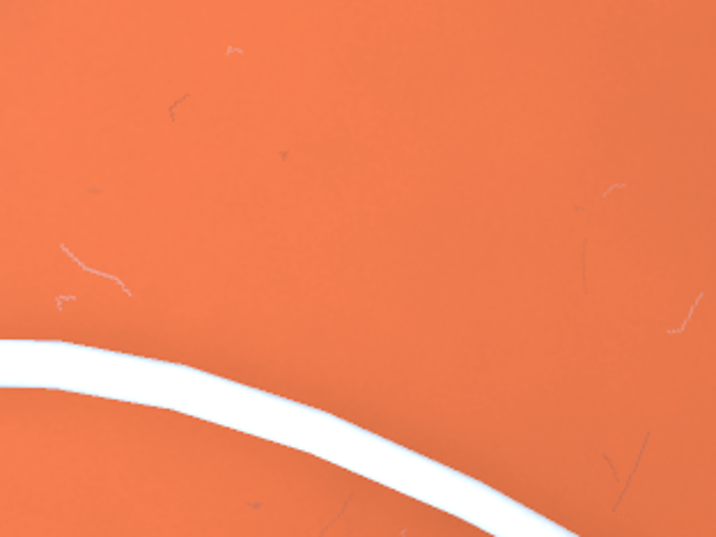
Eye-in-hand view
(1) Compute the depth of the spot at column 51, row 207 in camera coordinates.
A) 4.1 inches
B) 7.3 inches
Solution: A) 4.1 inches
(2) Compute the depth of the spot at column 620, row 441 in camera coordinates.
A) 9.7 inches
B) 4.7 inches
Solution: B) 4.7 inches
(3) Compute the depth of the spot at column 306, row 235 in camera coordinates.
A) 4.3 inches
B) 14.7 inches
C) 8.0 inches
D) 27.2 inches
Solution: A) 4.3 inches
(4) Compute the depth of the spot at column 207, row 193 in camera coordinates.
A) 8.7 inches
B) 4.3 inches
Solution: B) 4.3 inches
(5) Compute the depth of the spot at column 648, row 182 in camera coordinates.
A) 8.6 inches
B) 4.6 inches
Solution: B) 4.6 inches
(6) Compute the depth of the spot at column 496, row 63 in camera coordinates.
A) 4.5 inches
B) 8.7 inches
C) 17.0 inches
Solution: A) 4.5 inches
